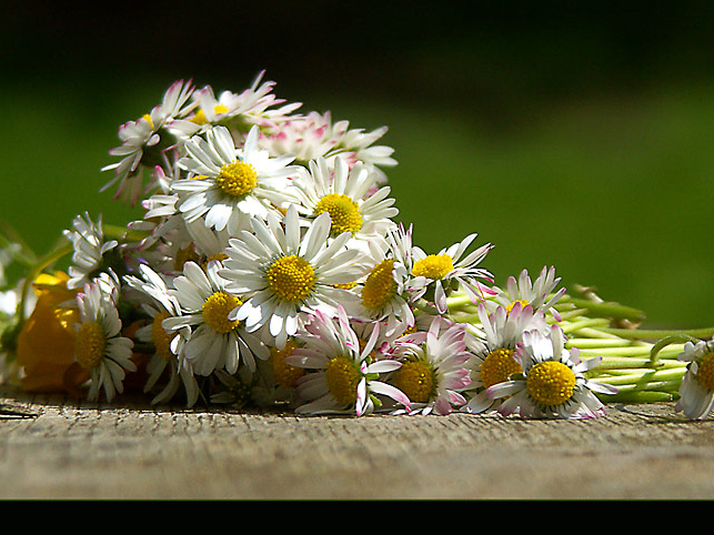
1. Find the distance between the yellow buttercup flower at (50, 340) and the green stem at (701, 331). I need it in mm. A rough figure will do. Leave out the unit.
107
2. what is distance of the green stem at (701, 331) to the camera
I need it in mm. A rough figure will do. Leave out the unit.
260
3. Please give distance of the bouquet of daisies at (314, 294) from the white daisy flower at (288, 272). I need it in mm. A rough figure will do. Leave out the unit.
6
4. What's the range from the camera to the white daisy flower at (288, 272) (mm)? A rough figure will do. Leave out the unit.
247
